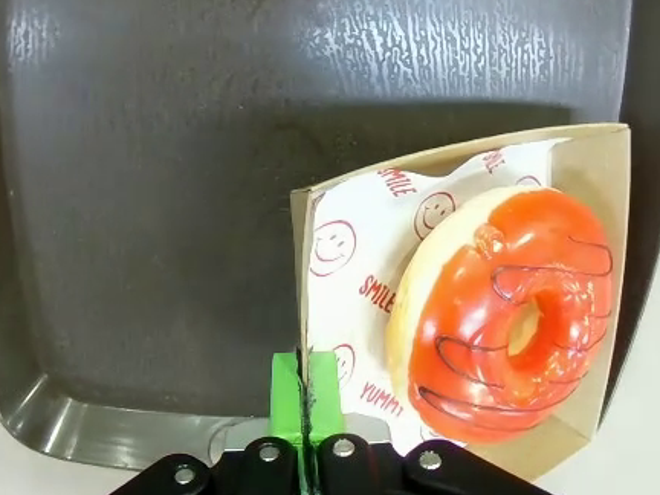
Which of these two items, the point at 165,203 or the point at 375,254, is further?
the point at 165,203

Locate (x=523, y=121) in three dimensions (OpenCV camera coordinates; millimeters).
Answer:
(75, -48, 201)

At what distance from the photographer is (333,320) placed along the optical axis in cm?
15.8

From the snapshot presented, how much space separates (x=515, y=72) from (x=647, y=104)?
0.189ft

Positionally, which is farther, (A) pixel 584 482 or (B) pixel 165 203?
(A) pixel 584 482

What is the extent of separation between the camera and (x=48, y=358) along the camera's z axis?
0.775 feet

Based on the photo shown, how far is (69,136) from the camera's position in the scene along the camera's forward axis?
19.5 cm

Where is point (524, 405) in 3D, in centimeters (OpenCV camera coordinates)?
(6.7, 5.5, 17.8)

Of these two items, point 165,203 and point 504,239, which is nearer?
point 504,239

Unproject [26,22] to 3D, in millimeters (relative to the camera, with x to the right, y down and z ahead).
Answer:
(-115, -84, 175)

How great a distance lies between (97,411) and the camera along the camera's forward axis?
24.6 cm

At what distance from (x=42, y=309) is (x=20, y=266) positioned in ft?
0.07

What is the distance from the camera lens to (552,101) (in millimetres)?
198

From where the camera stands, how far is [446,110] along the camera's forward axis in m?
0.20

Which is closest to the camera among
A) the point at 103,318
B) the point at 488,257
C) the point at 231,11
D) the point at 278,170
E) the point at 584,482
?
the point at 488,257

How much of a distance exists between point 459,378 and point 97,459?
0.17 m

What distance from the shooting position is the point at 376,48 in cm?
18.8

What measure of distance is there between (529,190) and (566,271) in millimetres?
29

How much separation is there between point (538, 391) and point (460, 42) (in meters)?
0.13

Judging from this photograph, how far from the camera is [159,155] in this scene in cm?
20.0

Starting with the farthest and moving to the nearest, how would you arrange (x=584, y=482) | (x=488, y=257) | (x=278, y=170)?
1. (x=584, y=482)
2. (x=278, y=170)
3. (x=488, y=257)

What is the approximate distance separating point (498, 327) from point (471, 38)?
10.3 centimetres

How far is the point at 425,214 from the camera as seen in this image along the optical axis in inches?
6.37
